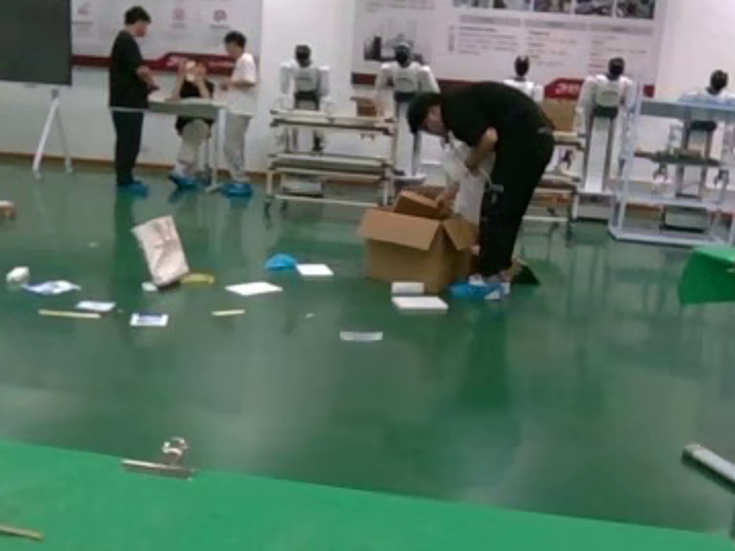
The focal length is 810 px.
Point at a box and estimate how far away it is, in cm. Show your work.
Position in the image: (424, 250)
Edges: (360, 228), (469, 255)
Size in the image = √((469 - 360)² + (255 - 228)²) = 112 px
Physical size ≈ 62.9 cm
Depth = focal length × physical size / size in the image = 810 × 62.9 / 112 = 454.9 cm
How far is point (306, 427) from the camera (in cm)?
279.8
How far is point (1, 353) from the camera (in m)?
3.194
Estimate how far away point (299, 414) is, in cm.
287.9
